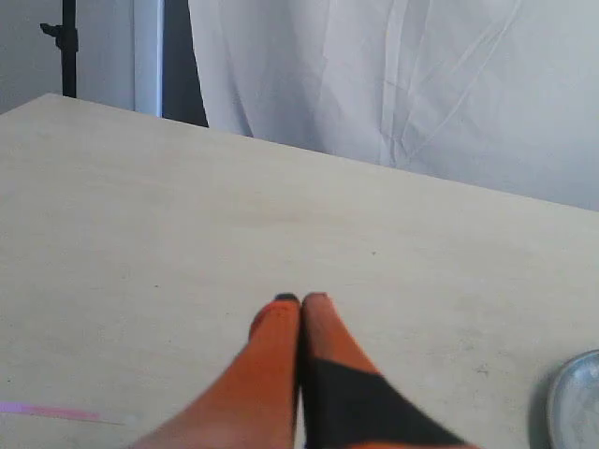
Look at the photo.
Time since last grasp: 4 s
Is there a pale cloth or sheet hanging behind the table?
Yes, a pale sheet hangs behind the table.

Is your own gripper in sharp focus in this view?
No, the gripper at the bottom of the view looks blurry.

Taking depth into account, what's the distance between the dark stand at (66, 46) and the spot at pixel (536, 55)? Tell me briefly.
Around 0.696 m.

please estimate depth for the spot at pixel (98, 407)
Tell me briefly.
Close to 0.274 m.

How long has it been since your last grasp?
It has been 4 seconds since my last grasp.

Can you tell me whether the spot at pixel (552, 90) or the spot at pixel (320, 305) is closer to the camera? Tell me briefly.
The spot at pixel (320, 305).

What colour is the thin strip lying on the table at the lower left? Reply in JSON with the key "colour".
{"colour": "pink"}

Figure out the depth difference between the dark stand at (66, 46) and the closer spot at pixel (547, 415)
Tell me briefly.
0.370 m behind.

